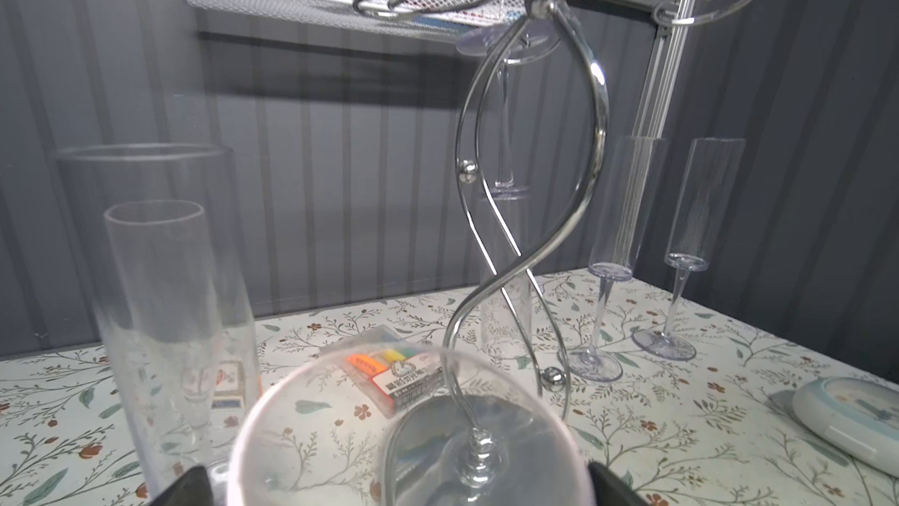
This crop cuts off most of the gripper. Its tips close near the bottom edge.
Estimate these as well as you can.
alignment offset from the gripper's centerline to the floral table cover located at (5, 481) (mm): 299 to the left and 175 down
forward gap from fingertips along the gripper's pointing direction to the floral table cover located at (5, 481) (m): 0.132
